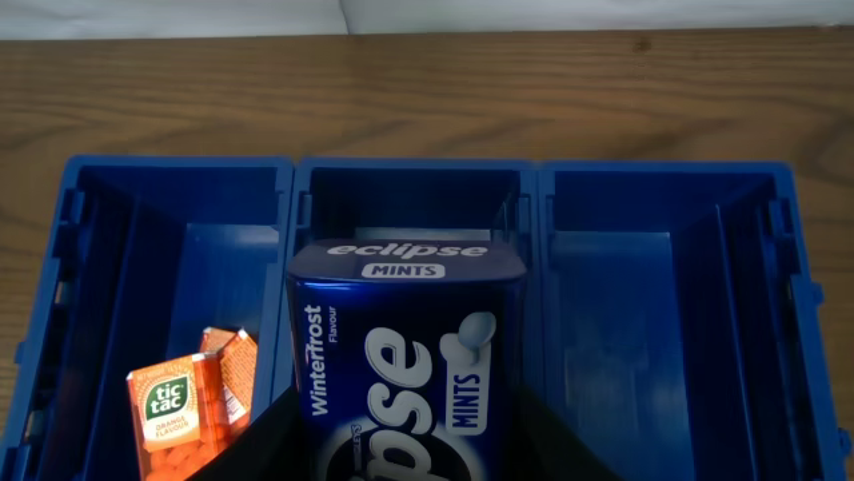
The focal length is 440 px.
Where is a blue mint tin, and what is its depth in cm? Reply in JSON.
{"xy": [402, 349], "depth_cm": 6.8}
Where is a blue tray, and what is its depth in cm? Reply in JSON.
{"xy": [667, 171], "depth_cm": 17.5}
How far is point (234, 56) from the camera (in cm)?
29.3
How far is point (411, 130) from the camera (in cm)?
27.5
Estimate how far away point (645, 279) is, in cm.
24.3
